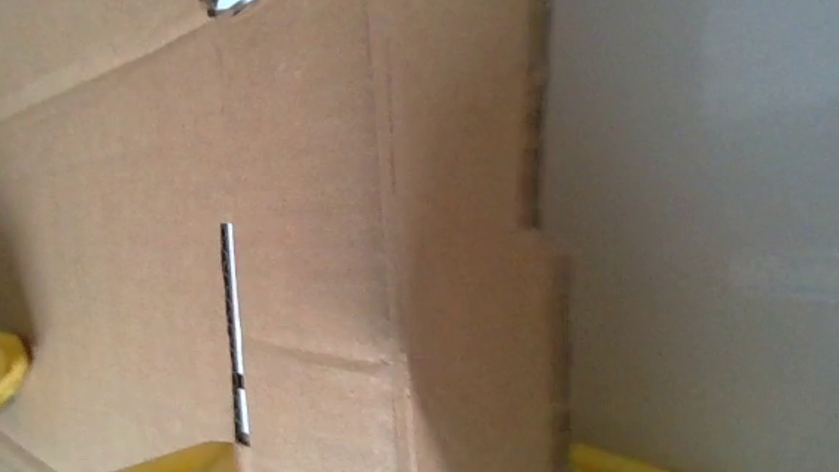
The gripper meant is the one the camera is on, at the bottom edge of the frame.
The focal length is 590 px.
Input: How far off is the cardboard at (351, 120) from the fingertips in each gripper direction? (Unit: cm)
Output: Left by 0.5 cm, then up by 4.5 cm, then forward by 4.5 cm
